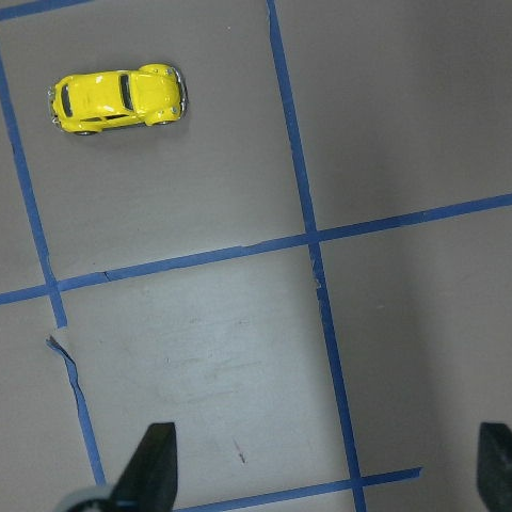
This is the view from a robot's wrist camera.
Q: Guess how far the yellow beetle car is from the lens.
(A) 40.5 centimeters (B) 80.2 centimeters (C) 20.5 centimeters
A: A
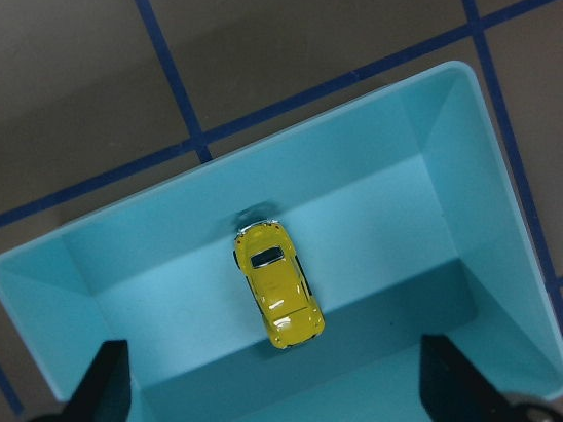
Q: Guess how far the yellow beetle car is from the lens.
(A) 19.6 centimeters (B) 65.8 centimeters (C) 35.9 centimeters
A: C
